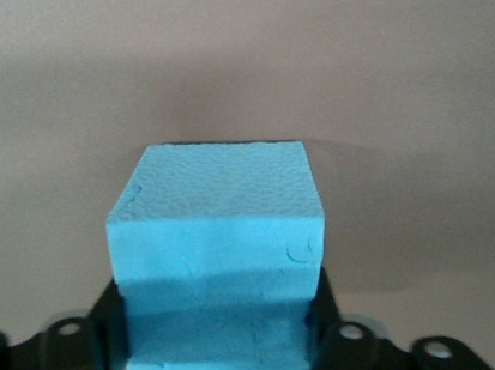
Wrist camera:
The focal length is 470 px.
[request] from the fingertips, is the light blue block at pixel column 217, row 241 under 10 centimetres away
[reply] yes
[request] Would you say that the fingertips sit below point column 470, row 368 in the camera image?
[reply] no
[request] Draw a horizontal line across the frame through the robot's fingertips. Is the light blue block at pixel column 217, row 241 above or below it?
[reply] above
